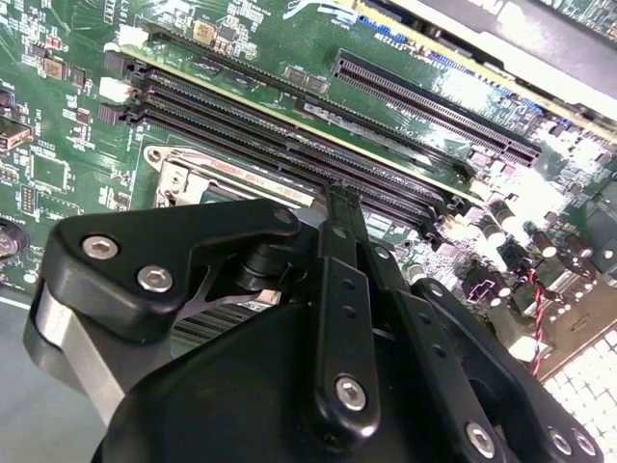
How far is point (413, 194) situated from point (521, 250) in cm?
6.2

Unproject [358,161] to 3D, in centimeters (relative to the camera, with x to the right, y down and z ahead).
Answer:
(2.2, -2.9, 16.7)

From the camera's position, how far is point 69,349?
0.074 m

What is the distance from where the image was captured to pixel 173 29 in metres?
0.141

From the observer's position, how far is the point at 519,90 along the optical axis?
0.265 feet

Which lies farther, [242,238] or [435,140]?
[435,140]

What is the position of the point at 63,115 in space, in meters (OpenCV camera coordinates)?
(-0.105, -0.048, 0.162)

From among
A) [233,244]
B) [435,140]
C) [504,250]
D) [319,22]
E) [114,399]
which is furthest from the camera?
[504,250]

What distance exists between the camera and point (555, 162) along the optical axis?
0.163m

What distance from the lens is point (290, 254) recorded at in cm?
11.0

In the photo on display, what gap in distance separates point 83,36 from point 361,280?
5.51 inches

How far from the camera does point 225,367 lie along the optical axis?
67mm

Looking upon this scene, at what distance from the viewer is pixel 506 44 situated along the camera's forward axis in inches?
3.02

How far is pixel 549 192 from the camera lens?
0.561 feet

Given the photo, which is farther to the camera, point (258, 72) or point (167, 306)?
point (258, 72)

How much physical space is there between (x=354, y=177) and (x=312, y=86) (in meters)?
0.042

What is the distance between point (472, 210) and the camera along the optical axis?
15.6cm

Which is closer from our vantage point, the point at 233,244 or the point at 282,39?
the point at 233,244

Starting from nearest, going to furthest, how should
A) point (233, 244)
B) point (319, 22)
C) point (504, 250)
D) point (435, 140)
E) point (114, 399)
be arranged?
point (114, 399) → point (233, 244) → point (319, 22) → point (435, 140) → point (504, 250)

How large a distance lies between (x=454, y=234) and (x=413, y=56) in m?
0.074

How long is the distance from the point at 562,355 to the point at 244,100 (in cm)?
18.4

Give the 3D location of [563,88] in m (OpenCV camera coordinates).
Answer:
(0.055, -0.030, 0.081)

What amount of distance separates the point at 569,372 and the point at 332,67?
173 mm
